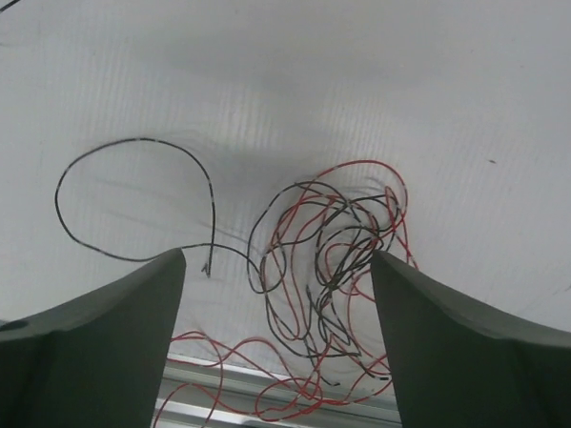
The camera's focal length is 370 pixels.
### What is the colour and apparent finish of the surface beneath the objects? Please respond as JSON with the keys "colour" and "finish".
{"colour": "light grey", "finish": "smooth"}

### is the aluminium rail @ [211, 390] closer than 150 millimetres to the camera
No.

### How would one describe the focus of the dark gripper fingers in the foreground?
Blurred and out of focus.

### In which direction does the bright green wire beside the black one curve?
There is no bright green wire in view; the wire accompanying the black one is red.

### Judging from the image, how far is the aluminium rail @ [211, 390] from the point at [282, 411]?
57 millimetres.

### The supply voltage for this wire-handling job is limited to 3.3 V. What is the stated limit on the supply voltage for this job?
The supply voltage is limited to 3.3 V.

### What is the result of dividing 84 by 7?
Dividing 84 by 7 gives 12.

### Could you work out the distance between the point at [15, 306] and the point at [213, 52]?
227 millimetres.

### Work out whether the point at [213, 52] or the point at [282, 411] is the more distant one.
The point at [282, 411].

